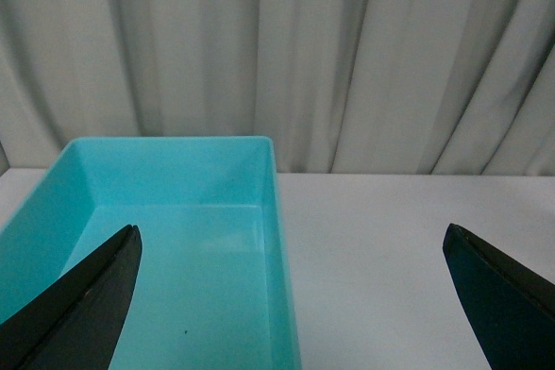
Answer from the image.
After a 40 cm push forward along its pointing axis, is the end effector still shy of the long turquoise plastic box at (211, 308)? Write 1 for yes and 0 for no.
0

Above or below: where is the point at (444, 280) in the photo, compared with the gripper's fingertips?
below

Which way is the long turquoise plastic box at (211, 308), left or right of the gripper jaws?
left

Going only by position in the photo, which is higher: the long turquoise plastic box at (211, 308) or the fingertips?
the fingertips

